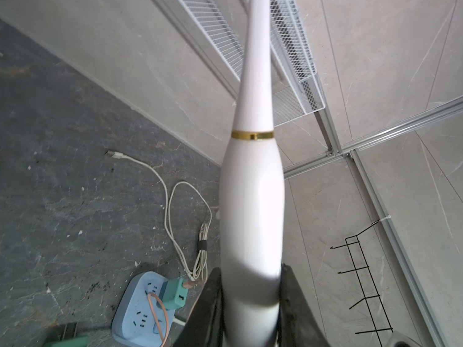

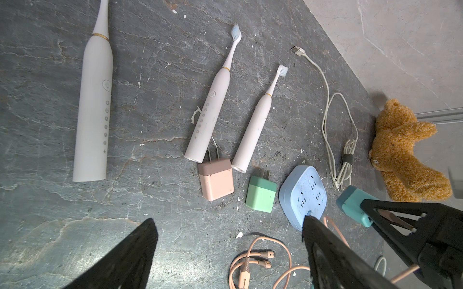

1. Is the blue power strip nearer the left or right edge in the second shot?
Right
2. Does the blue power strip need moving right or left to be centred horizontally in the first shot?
Right
